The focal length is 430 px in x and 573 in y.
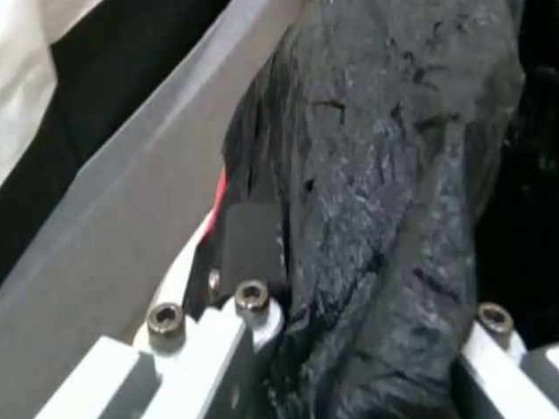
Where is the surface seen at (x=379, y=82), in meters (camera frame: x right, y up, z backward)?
(0.025, 0.024, -0.107)

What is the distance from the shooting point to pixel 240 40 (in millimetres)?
637

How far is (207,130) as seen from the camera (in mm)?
615

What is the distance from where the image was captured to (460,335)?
84 millimetres

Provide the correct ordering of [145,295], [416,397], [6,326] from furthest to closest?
[145,295], [6,326], [416,397]

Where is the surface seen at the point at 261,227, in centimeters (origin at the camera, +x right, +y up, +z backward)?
(-0.5, -0.3, -11.1)

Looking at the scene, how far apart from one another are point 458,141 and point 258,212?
5.0 centimetres

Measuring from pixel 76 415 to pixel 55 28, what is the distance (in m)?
0.341

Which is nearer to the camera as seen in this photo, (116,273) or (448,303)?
(448,303)

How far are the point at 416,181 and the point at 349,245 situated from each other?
18mm

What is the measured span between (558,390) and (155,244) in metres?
0.541

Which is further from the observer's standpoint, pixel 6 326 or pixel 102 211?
pixel 102 211

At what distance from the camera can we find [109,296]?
0.526 m

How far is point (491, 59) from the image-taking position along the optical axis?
0.101 meters

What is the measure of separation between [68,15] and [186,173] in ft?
0.845

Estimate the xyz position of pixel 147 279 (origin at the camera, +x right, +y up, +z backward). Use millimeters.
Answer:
(-182, -72, -586)

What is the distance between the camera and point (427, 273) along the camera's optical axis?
86 mm

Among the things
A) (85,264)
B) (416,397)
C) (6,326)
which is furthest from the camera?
(85,264)

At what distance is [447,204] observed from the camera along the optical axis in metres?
0.090

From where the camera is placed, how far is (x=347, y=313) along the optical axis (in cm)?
9.0

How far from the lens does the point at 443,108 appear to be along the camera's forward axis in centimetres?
9.8

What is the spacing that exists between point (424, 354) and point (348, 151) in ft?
0.127

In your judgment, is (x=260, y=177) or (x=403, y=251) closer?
(x=403, y=251)
